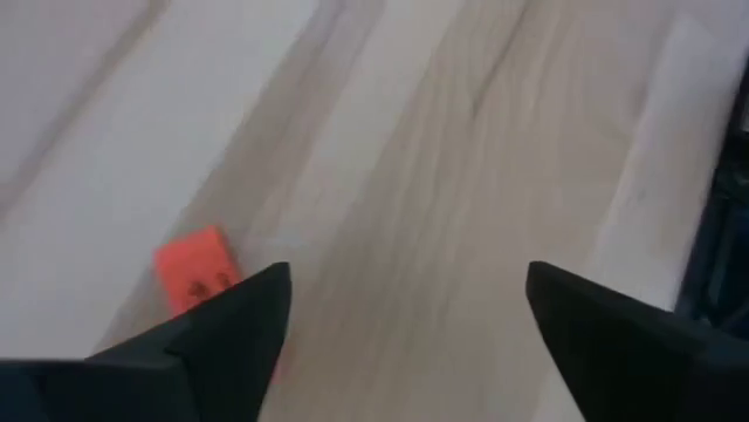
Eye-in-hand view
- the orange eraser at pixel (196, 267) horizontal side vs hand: left
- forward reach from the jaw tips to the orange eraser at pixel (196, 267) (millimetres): 6
